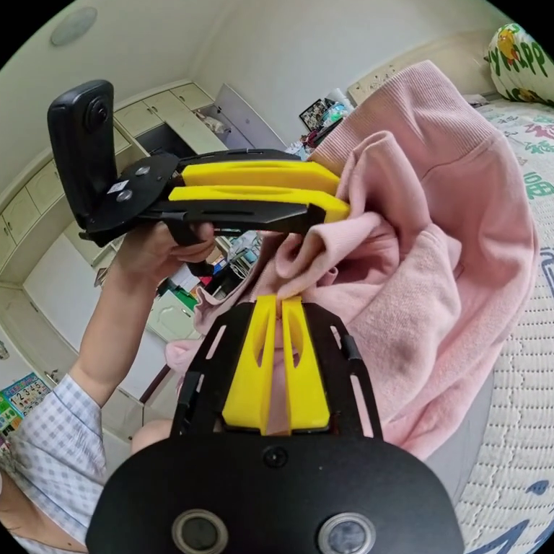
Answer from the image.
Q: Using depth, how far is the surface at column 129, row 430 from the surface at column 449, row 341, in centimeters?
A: Just about 240.8 cm.
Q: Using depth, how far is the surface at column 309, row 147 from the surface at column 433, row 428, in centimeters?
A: Just about 217.2 cm.
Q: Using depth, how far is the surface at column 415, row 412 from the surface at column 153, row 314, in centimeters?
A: Just about 209.0 cm.
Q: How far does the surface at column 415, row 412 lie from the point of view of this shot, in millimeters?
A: About 91 mm from the camera.
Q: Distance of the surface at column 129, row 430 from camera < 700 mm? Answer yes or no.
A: No.
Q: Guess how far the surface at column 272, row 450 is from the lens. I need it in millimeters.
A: It's about 41 mm away.
